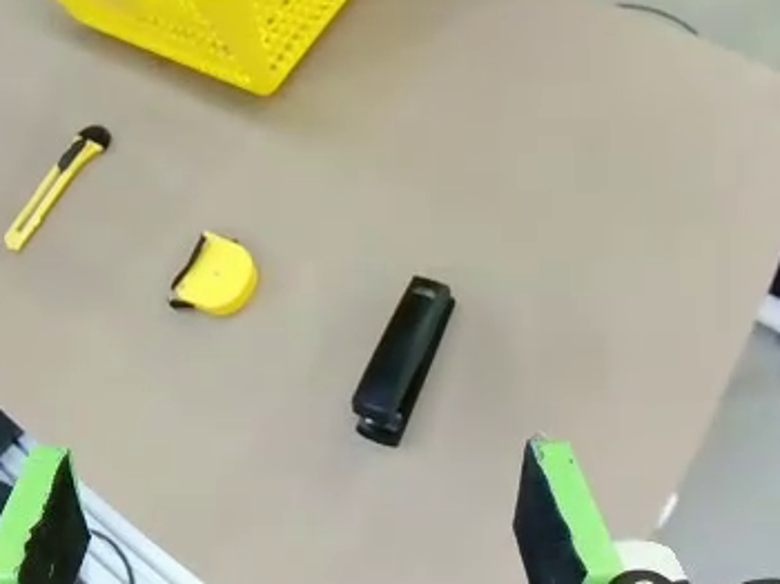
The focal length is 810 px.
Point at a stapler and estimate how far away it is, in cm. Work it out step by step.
Location: (404, 357)
Edges: (374, 348), (426, 369)
Span in pixels = √((426 − 374)² + (369 − 348)²) = 56 px
True span ≈ 3.8 cm
Distance = focal length × true span / span in pixels = 810 × 3.8 / 56 = 55.0 cm
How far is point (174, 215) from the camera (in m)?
0.698
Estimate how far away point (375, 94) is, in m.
0.704
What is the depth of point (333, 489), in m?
0.545
